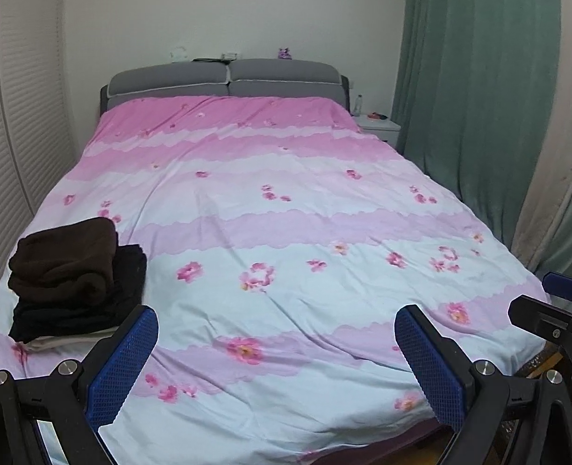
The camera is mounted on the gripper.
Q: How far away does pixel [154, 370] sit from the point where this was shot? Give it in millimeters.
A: Around 477 millimeters.
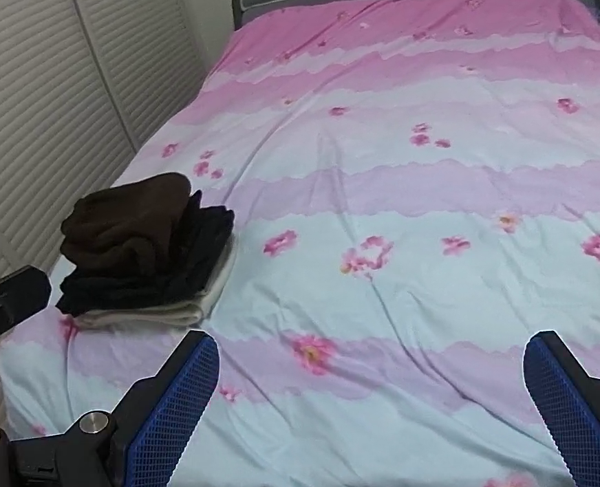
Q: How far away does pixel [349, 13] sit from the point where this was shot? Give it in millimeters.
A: Around 1555 millimeters.
